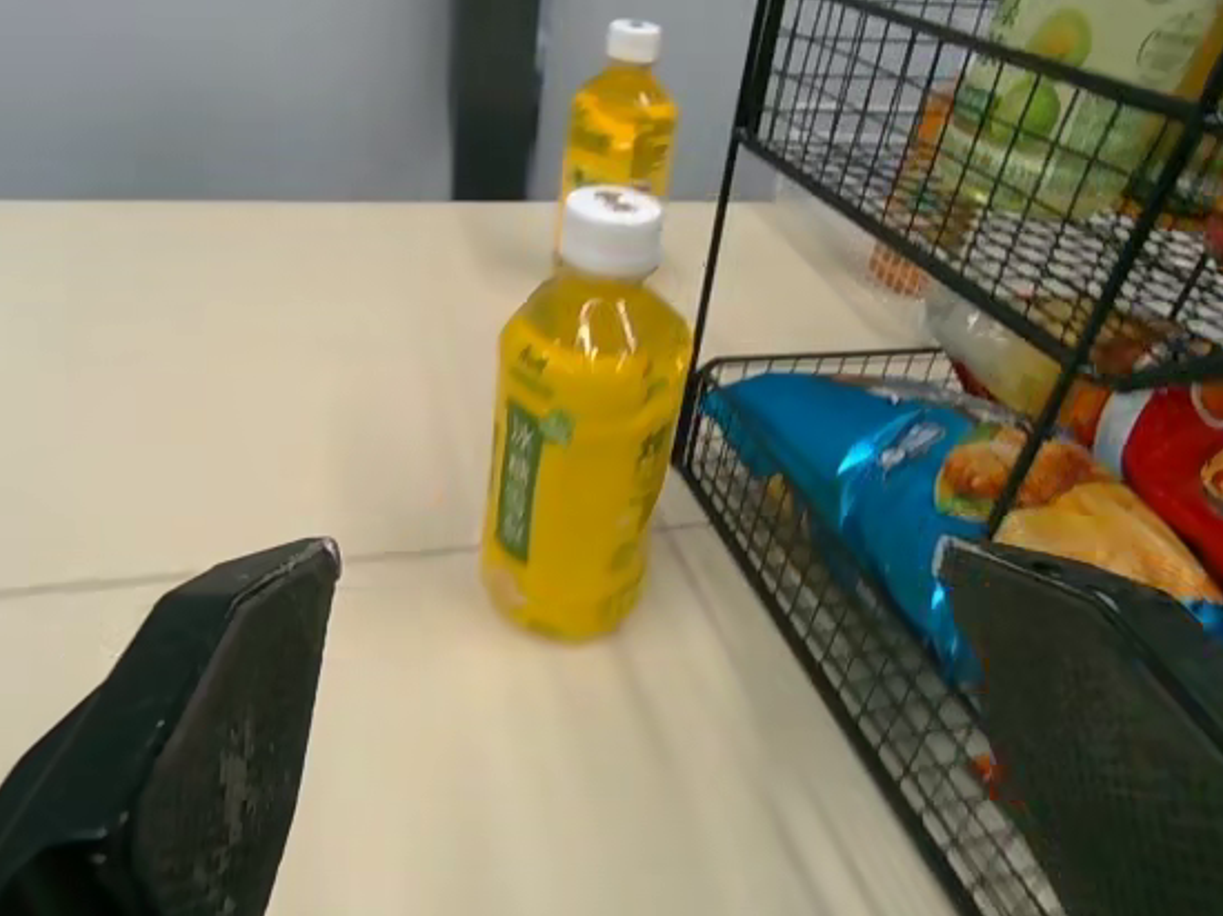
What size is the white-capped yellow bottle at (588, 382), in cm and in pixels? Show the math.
Real span ~ 15.2 cm
Edge pixels: (541, 629), (625, 190)
Span in pixels = sqrt((625 - 541)**2 + (629 - 190)**2) = 447 px
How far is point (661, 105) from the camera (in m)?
0.488
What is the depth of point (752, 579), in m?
0.354
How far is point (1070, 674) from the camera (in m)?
0.078
